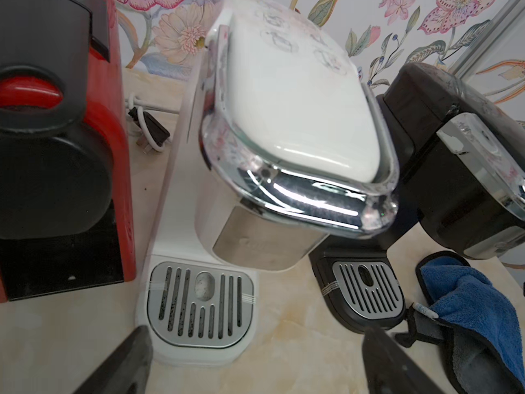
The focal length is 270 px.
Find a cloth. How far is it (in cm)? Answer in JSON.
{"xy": [475, 330], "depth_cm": 32.4}
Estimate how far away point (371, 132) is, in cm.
12.7
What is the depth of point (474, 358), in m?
0.346
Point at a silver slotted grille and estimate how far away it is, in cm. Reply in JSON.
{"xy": [199, 305], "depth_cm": 25.9}
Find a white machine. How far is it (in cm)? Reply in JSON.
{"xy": [283, 171], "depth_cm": 9.8}
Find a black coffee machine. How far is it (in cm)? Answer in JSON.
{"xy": [486, 191], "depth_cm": 21.0}
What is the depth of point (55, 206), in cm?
13.5
